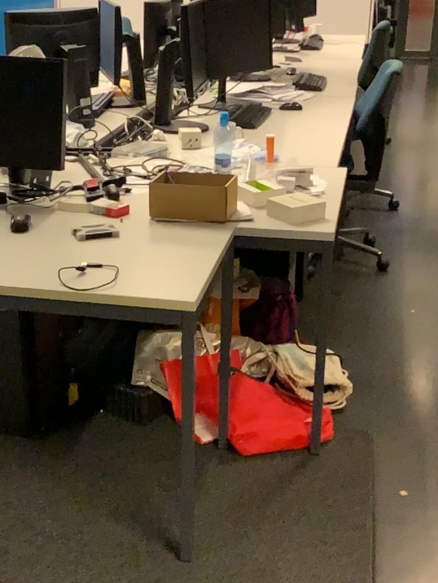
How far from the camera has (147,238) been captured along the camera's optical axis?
2.51 metres

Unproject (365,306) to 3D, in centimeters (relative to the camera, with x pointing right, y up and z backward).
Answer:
(63, -7, -400)

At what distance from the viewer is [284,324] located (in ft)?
9.84

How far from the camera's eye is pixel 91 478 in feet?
8.85

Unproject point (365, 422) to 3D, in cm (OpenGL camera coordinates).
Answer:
(49, -44, -307)

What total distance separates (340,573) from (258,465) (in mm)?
530

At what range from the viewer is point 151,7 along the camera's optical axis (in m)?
3.67

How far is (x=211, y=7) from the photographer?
436 centimetres

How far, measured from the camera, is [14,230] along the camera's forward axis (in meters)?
2.55

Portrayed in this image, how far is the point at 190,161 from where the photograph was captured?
3.35m

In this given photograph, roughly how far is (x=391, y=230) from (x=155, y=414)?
2400 millimetres

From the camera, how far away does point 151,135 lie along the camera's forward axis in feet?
12.3

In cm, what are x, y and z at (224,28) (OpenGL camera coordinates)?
(3, 127, -439)

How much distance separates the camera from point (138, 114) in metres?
4.05

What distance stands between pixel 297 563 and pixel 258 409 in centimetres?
69
